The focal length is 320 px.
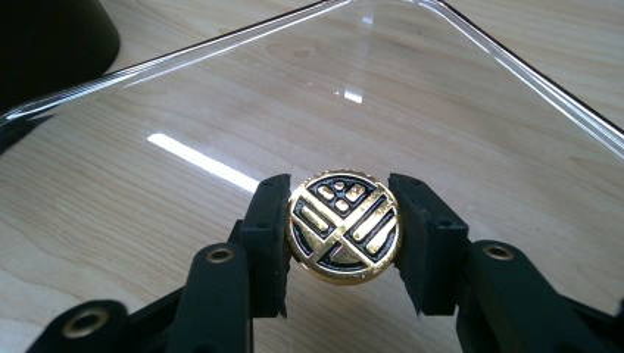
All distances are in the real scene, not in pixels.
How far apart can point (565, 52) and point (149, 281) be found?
0.869 feet

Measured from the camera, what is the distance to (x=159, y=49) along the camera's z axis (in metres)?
0.208

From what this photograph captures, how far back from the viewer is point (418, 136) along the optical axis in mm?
169

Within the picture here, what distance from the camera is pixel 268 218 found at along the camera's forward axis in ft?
0.247

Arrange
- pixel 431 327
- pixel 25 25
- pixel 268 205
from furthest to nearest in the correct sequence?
pixel 25 25, pixel 431 327, pixel 268 205

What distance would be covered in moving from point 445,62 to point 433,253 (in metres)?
0.161

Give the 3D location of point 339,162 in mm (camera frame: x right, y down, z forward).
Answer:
(14, -7, 162)

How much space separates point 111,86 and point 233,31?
8.4 cm

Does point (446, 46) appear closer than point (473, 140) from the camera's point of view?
No

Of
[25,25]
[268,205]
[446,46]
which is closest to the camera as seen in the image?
[268,205]

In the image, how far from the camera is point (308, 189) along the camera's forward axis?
9.1 centimetres

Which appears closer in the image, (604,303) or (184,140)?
(604,303)

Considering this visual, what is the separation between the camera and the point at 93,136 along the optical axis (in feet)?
0.570

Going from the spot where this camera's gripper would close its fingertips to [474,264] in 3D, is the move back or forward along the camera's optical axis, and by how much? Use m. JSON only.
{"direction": "back", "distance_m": 0.047}

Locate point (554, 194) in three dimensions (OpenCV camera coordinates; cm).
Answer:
(11.5, 0.9, 15.1)

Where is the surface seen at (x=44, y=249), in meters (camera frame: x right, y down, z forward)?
(-0.120, 0.033, 0.143)

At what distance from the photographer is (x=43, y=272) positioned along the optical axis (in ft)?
0.453

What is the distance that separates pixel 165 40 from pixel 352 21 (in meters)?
0.126

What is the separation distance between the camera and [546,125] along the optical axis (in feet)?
0.559

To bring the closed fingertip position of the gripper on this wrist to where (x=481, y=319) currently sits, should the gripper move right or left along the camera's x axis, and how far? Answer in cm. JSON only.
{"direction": "right", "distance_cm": 2.6}

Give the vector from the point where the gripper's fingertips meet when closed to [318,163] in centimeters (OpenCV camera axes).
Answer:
(-0.5, -1.3, 4.9)

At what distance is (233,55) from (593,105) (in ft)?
0.694

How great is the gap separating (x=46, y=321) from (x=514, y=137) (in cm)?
23.1

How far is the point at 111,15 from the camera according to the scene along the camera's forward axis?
0.744 feet

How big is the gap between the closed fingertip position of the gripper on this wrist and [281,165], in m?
0.056

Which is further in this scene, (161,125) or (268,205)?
(161,125)

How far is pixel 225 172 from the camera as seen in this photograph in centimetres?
16.1
